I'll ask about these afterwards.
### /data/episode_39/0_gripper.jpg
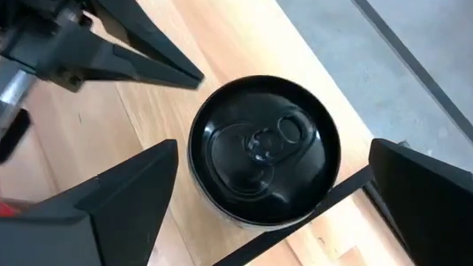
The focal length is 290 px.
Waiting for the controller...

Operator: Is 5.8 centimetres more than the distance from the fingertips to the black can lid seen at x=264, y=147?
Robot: Yes
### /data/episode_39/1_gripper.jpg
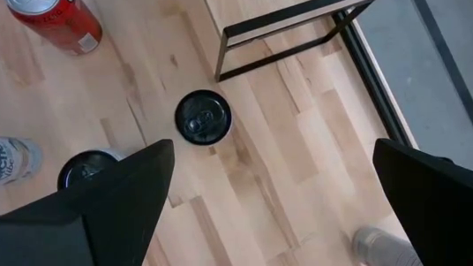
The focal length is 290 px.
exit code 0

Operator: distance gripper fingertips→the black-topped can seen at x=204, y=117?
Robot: That's about 17.8 centimetres.
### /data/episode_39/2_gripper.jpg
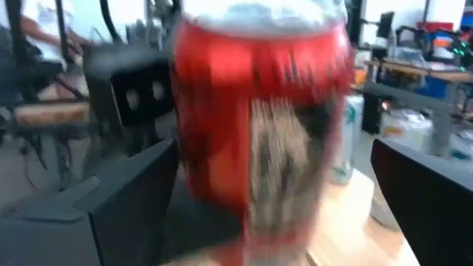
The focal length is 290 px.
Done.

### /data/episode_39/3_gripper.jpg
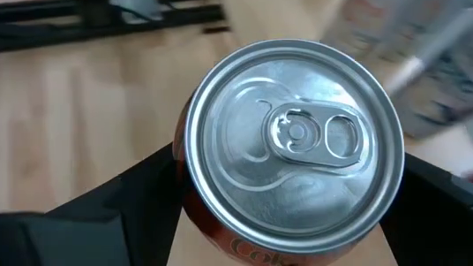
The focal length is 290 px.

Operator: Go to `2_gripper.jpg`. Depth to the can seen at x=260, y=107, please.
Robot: 8.1 centimetres from the camera.
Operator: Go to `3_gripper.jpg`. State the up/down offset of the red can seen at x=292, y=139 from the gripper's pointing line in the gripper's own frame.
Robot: 2.4 centimetres up in the wrist view.
